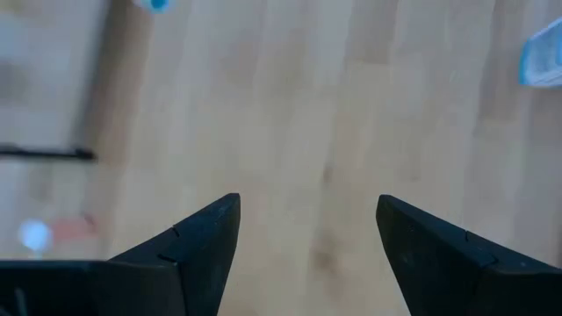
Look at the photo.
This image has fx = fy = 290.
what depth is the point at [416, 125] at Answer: Relative to the camera, the point at [416, 125] sits at a depth of 0.293m.
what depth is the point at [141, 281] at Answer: Relative to the camera, the point at [141, 281] sits at a depth of 0.047m.
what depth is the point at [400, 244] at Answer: Relative to the camera, the point at [400, 244] sits at a depth of 0.088m.
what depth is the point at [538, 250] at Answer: Relative to the camera, the point at [538, 250] sits at a depth of 0.269m.
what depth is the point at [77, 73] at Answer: Relative to the camera, the point at [77, 73] sits at a depth of 0.305m.
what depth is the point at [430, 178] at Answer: Relative to the camera, the point at [430, 178] sits at a depth of 0.288m.
